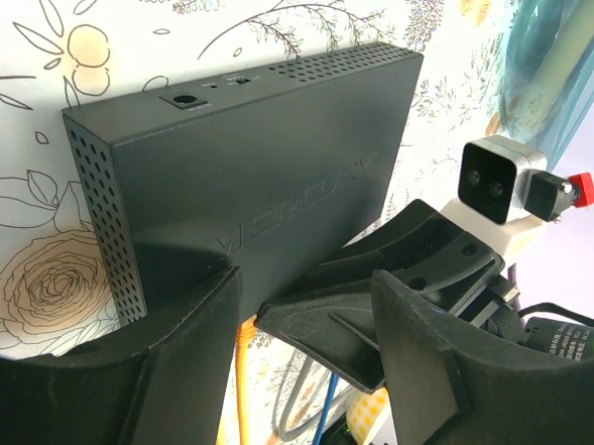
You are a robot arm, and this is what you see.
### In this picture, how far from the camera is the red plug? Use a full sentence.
From the look of it, the red plug is 20.7 centimetres from the camera.

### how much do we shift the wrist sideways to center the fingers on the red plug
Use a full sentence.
Compared with the fingertips, the red plug sits off to the side by 14.7 centimetres to the right.

